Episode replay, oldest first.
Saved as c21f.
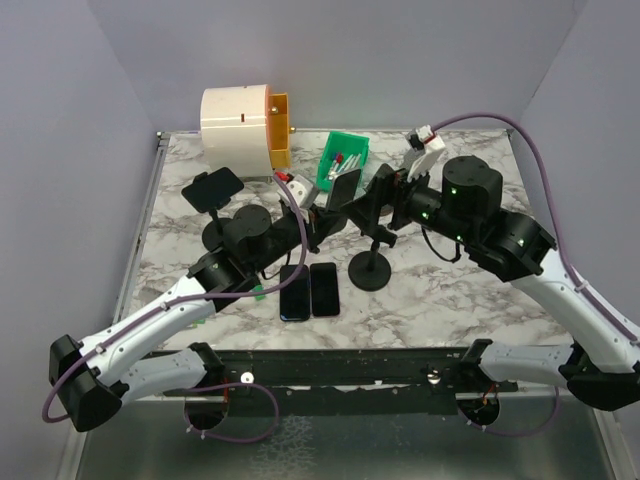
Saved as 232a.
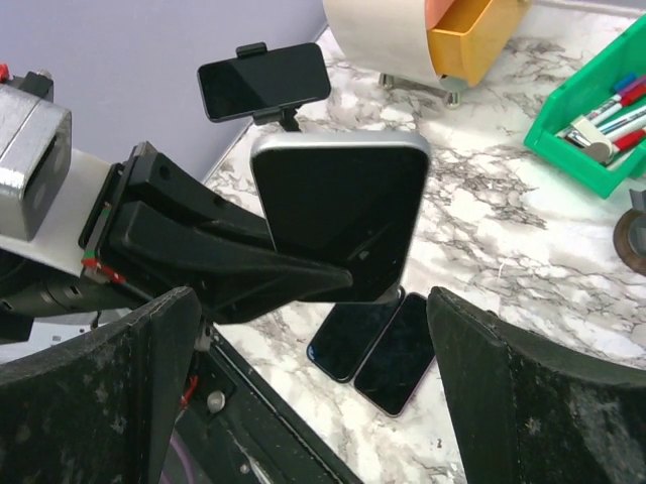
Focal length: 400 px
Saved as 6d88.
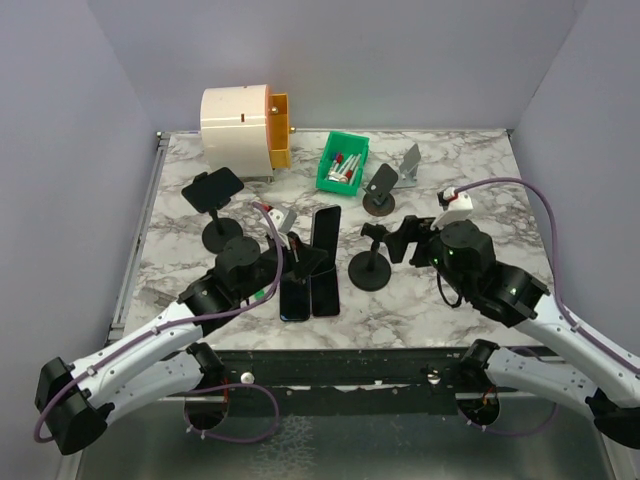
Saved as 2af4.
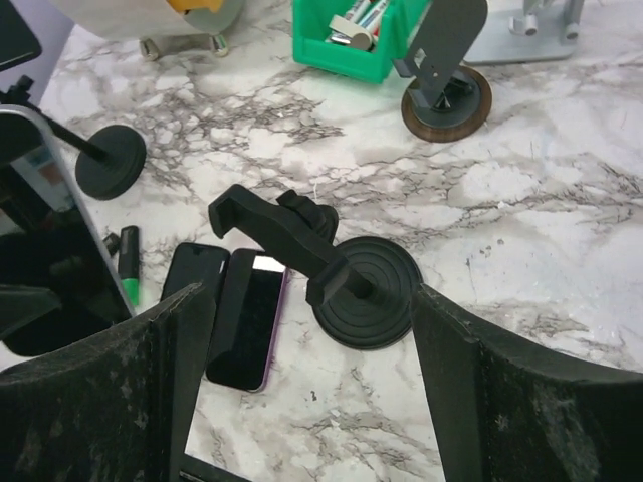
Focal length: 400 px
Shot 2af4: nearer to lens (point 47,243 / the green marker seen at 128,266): point 47,243
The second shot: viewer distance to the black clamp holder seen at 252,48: 45.4 centimeters
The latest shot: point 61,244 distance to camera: 20.0 centimeters
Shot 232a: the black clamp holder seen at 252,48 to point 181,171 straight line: 32.0 centimeters
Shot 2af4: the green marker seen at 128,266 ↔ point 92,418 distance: 45.2 centimeters
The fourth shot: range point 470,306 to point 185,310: 30.2 centimeters
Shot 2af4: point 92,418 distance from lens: 7.3 centimeters
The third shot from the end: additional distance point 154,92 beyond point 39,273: 45.7 centimeters
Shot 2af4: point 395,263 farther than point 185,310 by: 26.0 centimeters
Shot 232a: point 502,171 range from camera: 53.1 centimeters
